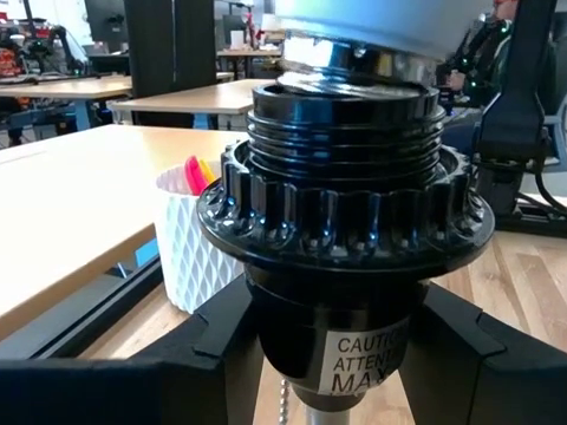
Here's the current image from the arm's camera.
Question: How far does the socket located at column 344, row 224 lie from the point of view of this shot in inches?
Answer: 2.6 inches

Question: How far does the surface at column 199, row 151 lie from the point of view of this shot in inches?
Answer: 40.8 inches

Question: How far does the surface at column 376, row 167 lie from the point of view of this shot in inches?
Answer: 2.7 inches

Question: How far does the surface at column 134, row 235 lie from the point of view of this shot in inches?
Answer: 22.5 inches

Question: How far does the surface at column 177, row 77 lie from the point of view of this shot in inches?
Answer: 105.4 inches

